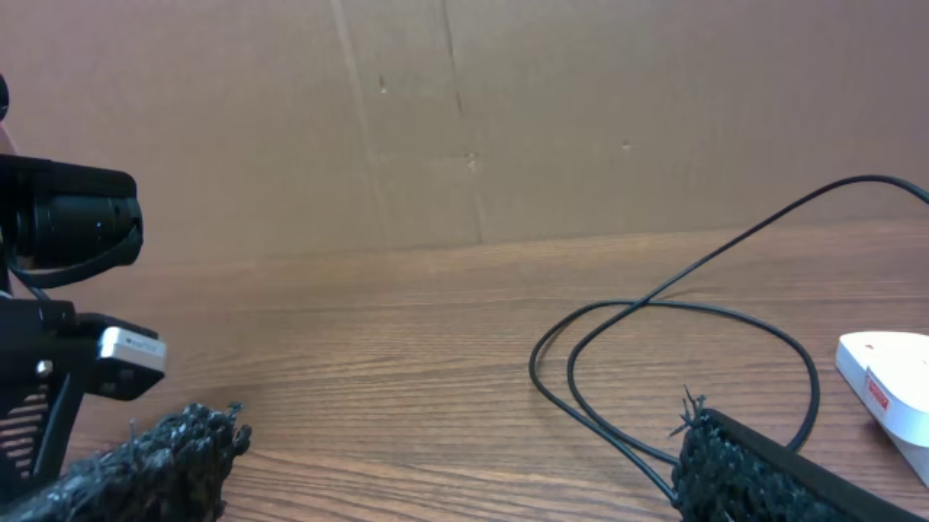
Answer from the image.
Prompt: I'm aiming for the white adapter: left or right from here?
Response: Right.

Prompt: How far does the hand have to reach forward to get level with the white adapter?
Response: 17.1 centimeters.

